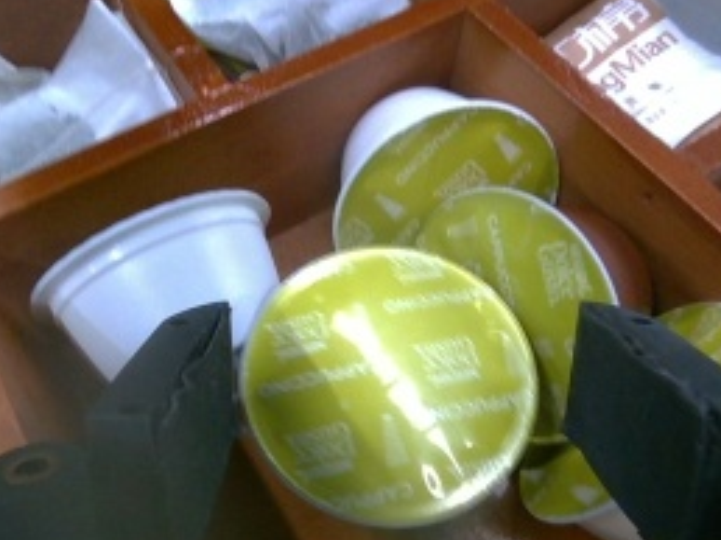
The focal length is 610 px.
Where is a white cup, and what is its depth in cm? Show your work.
Location: (157, 258)
Endpoints: (40, 315), (272, 255)
Apparent size = sqrt((272 - 40)^2 + (315 - 255)^2) = 240 px
Real size: about 4.6 cm
Distance from the camera = focal length * real size / apparent size = 610 * 4.6 / 240 = 11.7 cm
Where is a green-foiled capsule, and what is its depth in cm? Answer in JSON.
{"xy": [375, 323], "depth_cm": 11.3}
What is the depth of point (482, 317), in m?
0.115
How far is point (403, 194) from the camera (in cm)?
13.2
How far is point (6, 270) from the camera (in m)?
0.118
